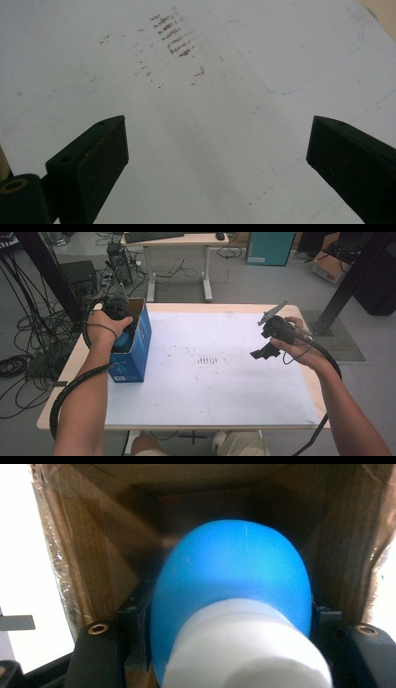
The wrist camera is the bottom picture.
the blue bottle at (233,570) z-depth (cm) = 7.0
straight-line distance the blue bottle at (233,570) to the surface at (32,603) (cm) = 29.8
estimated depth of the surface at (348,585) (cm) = 6.5
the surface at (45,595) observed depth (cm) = 25.7
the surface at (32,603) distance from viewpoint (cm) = 26.0
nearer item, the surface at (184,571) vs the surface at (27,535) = surface at (184,571)
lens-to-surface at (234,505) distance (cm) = 20.5
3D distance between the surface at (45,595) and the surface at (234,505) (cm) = 25.7
